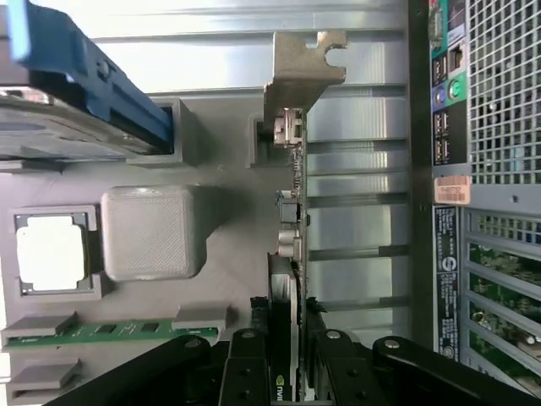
The gpu at (287, 280) sits 13.5 cm from the camera.
Pixel (250, 175) has a depth from the camera of 23.6 cm.
The vector from the gpu at (287, 280) to pixel (250, 175) has a length of 11.6 cm.
The actual distance between pixel (348, 260) and pixel (113, 314) is close to 17.5 cm.
